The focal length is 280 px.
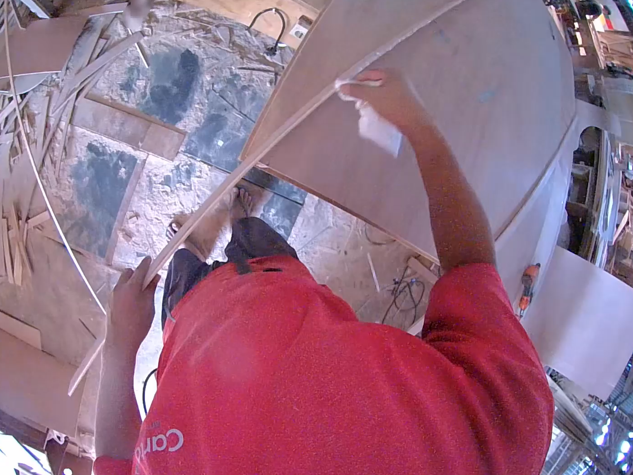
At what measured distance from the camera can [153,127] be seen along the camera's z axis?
1.042m

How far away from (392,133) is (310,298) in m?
0.283

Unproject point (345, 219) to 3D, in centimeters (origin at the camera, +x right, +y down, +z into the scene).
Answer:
(16.1, -10.0, 157.1)

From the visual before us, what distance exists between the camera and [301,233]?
145.6cm

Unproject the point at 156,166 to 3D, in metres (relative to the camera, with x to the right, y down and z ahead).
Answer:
(-0.725, -0.334, 1.100)

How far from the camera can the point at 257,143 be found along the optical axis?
1.383 feet

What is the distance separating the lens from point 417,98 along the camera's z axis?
344mm

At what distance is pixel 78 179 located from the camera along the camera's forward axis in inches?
36.71

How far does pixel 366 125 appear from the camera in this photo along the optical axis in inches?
15.38

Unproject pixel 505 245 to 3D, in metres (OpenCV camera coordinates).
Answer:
(0.672, 0.020, 0.822)

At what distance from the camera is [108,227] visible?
104.8 centimetres

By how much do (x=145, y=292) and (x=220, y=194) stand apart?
197 mm

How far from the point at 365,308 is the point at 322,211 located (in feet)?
2.487

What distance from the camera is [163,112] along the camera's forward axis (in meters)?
1.056

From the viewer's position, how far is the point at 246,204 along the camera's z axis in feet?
4.289
